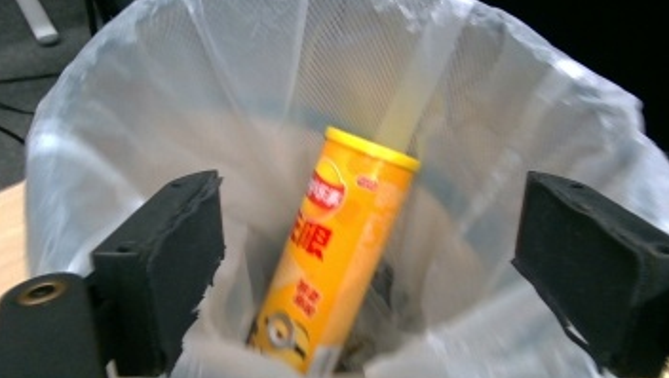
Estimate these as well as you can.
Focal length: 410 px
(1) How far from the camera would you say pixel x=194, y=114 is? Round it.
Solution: Around 23 cm.
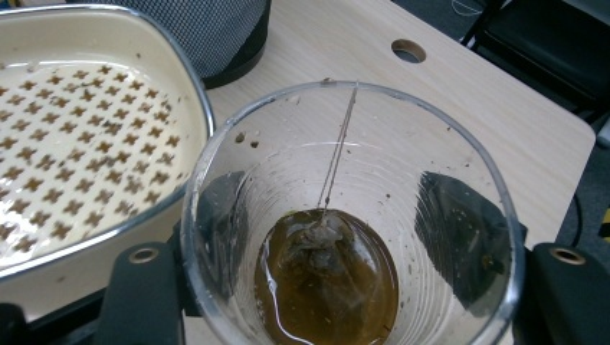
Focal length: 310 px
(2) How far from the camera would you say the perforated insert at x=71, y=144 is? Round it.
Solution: Around 16 cm.
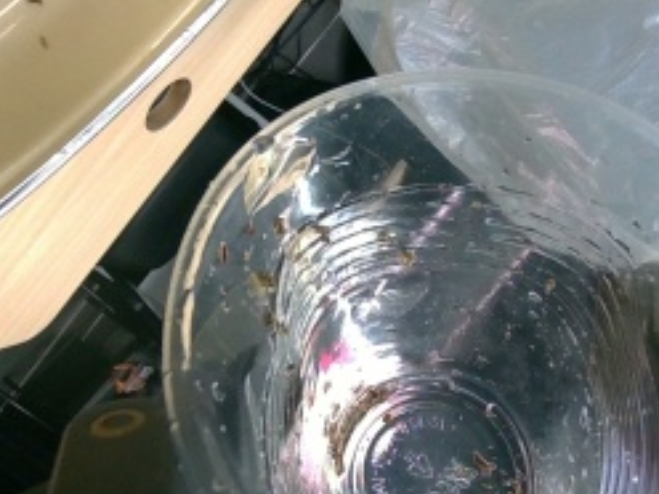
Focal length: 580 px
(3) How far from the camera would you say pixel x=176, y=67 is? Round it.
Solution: Around 40 cm.
